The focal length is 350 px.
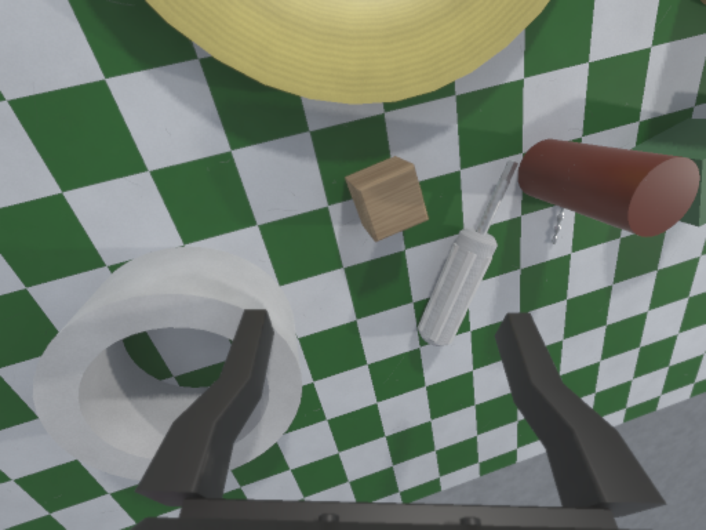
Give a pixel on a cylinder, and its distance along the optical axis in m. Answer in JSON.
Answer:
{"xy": [611, 184], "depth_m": 0.144}

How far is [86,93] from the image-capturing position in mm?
140

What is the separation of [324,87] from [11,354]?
202 millimetres

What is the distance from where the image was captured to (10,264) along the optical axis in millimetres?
160

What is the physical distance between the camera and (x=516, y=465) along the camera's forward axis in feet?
5.580

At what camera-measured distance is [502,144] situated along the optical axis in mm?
189

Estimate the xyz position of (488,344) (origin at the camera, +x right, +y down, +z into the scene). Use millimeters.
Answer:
(97, 56, 250)

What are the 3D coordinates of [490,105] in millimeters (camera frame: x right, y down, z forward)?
(70, -81, 179)

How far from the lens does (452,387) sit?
260mm

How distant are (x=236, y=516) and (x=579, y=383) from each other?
29.8cm

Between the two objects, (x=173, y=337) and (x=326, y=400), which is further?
(x=326, y=400)

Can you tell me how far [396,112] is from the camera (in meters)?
0.170

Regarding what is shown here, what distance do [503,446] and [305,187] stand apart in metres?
0.284

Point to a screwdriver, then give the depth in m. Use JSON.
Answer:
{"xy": [462, 272], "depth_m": 0.193}

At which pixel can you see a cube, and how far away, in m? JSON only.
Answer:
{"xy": [388, 198], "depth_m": 0.157}

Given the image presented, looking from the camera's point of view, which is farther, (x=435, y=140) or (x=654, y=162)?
(x=435, y=140)

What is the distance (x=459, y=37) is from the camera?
0.490 feet

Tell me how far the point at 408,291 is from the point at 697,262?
22.9 centimetres

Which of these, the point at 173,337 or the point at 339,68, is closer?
the point at 339,68

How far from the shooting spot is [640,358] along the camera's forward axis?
0.297 m
